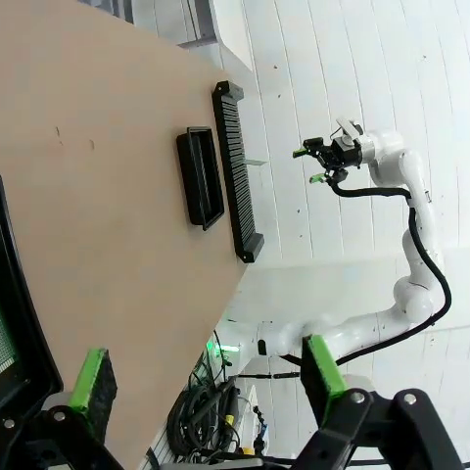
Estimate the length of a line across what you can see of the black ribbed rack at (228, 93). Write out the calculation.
True size ≈ 47.8 cm
Edges: (225, 81), (251, 261)
Apparent size = √((251 - 225)² + (261 - 81)²) = 182 px
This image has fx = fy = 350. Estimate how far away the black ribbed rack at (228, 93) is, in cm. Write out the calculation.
Distance = focal length × true size / apparent size = 350 × 47.8 / 182 = 91.9 cm
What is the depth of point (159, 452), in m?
0.732
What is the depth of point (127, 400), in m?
0.403
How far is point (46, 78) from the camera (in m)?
0.300
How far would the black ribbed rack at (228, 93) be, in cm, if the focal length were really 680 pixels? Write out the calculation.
Distance = focal length × true size / apparent size = 680 × 47.8 / 182 = 178.6 cm
